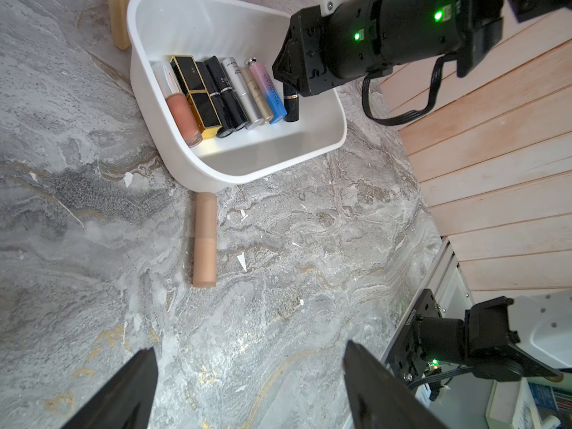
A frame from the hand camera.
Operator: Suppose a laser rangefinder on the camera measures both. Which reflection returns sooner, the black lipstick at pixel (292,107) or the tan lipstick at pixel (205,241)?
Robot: the tan lipstick
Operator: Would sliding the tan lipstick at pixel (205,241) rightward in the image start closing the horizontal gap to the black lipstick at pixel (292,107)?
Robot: yes
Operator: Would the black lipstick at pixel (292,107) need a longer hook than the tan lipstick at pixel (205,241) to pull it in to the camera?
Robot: yes
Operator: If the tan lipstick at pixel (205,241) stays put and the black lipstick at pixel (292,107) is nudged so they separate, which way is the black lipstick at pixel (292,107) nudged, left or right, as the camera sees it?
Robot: right
